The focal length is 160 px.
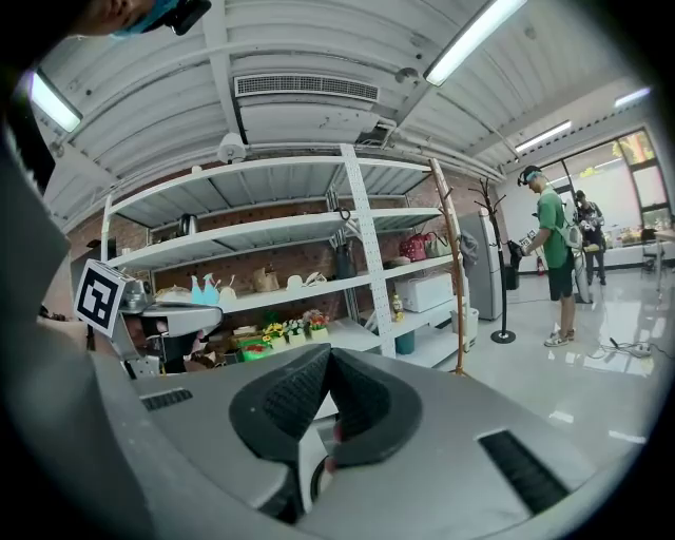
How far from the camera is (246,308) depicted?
775 millimetres

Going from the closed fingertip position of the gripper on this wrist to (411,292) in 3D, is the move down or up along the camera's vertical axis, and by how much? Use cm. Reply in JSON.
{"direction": "down", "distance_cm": 14.3}

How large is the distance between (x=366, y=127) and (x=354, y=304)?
188.5 centimetres

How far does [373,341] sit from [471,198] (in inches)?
134.89

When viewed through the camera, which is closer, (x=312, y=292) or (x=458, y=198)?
(x=312, y=292)

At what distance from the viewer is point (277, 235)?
3.732 feet

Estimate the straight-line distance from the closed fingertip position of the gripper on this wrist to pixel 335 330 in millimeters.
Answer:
1229

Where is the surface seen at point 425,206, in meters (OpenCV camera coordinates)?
(1.265, -0.886, 1.990)

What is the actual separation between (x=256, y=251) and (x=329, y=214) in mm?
871

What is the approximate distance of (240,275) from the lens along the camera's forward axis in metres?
1.360

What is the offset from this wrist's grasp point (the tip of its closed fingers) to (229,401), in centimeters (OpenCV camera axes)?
(-3.2, -0.5, -6.5)

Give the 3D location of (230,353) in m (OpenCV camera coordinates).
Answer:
(-0.620, 0.500, 0.768)

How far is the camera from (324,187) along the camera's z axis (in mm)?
1356

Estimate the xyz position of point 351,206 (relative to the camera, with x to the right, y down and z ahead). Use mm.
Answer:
(171, -681, 1655)

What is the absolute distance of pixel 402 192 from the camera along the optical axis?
1721 millimetres

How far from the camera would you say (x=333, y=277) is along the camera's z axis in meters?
1.020

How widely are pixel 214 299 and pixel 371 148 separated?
7.172 feet

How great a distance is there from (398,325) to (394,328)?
0.054m

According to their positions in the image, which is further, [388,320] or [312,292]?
[388,320]

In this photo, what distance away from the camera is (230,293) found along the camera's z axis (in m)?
0.851

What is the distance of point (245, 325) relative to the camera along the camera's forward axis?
1335mm

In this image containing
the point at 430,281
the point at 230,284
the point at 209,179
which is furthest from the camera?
the point at 230,284

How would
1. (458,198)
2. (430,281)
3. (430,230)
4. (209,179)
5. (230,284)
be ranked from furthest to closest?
(458,198)
(430,230)
(230,284)
(430,281)
(209,179)

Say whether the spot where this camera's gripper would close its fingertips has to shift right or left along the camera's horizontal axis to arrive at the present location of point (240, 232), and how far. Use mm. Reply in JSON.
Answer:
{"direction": "left", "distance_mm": 507}

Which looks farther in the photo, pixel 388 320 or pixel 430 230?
pixel 430 230

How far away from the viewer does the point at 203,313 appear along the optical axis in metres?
0.172

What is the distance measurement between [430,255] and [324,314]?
1152mm
